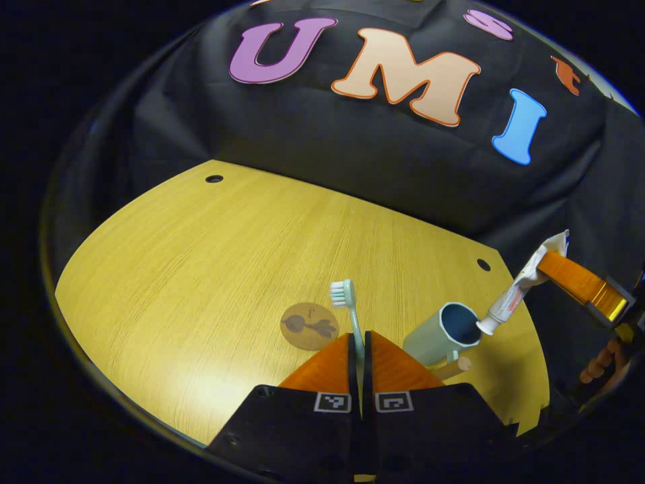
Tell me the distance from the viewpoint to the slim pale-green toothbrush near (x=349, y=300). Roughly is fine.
0.15 m
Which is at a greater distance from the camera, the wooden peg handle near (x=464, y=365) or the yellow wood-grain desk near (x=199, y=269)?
the yellow wood-grain desk
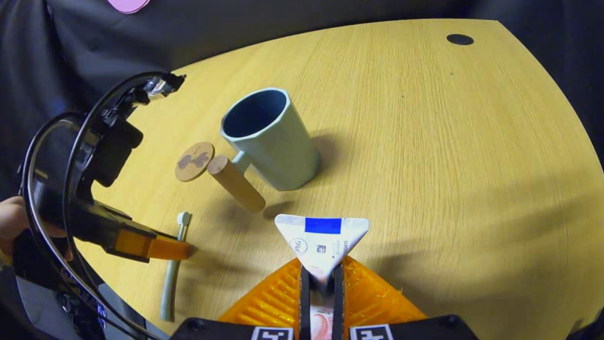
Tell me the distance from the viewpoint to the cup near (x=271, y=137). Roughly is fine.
0.23 m
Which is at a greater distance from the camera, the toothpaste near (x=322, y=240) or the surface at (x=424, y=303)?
the surface at (x=424, y=303)
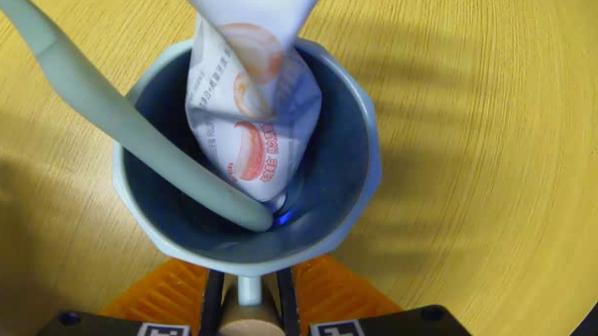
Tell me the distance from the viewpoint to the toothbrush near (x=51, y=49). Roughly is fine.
0.04 m
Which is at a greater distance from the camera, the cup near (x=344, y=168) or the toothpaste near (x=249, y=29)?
the cup
